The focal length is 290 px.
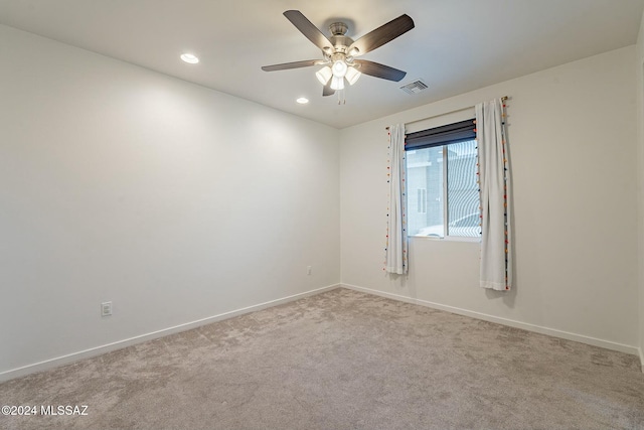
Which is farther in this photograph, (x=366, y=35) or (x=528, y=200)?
(x=528, y=200)

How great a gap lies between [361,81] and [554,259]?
2.67m

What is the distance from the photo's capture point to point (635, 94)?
251 centimetres

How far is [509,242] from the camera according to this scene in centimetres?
312

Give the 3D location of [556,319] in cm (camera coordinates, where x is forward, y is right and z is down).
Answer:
(289, 232, 103)

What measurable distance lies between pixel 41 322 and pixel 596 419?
392cm

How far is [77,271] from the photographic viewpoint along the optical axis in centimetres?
251

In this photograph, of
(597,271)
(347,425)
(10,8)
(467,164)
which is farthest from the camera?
(467,164)

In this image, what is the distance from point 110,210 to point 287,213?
2.05 m

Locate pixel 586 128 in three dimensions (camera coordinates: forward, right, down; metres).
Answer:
(2.74, 2.47, -0.81)

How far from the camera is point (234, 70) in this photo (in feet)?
9.57

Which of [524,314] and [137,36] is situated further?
[524,314]

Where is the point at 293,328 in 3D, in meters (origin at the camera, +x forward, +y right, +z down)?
(3.15, -0.31, 1.22)

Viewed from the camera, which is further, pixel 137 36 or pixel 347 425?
pixel 137 36

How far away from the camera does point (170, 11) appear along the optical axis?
2088 millimetres

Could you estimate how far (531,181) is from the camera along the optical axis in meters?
3.04

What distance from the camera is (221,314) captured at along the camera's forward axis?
341 centimetres

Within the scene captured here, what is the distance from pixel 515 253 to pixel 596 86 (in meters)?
1.71

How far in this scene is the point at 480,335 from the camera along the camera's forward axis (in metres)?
2.93

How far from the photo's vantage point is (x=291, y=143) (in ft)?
13.7

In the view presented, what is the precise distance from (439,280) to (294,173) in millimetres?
2426

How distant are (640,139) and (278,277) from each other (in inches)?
152

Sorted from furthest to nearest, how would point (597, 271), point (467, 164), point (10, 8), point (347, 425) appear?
point (467, 164) > point (597, 271) > point (10, 8) > point (347, 425)
